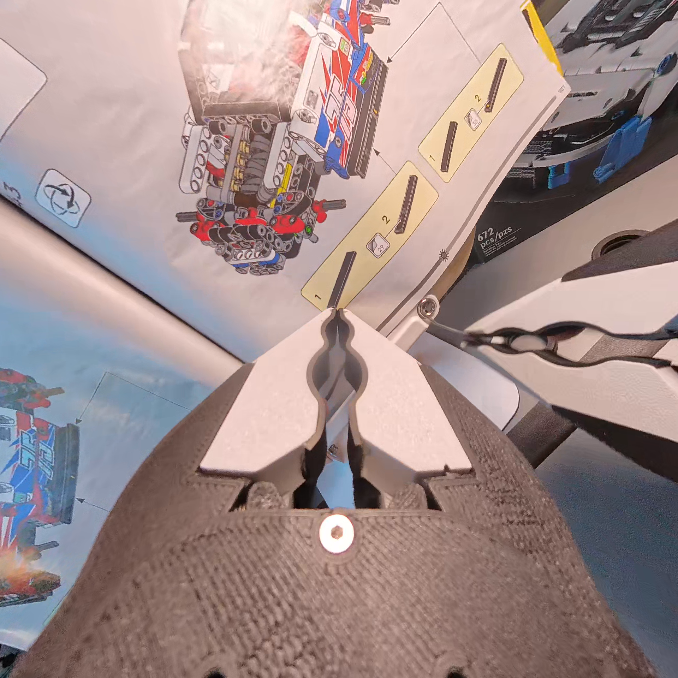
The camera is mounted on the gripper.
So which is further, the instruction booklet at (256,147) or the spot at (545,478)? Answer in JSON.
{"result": "spot at (545,478)"}
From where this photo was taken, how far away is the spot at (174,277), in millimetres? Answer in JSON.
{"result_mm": 128}
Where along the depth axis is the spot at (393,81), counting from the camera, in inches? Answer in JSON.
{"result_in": 5.4}
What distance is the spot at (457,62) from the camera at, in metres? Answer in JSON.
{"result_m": 0.145}
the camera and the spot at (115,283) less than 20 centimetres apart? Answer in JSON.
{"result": true}
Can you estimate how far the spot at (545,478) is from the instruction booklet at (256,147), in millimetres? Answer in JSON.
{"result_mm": 290}
